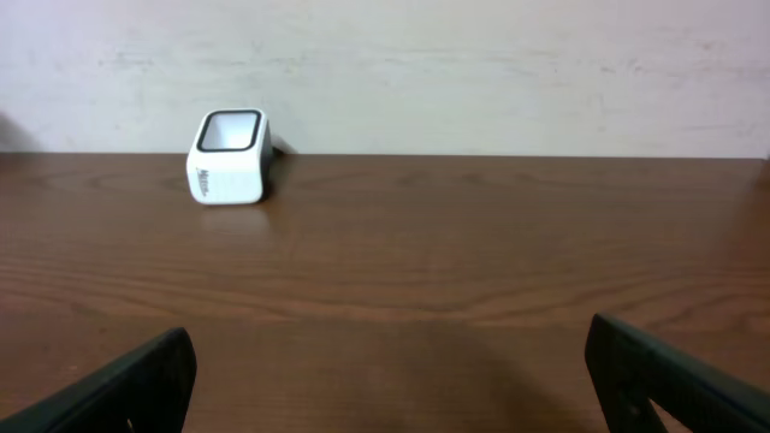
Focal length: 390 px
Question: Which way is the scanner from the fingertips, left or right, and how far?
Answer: Left: 182 mm

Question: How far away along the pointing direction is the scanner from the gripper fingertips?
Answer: ~367 mm

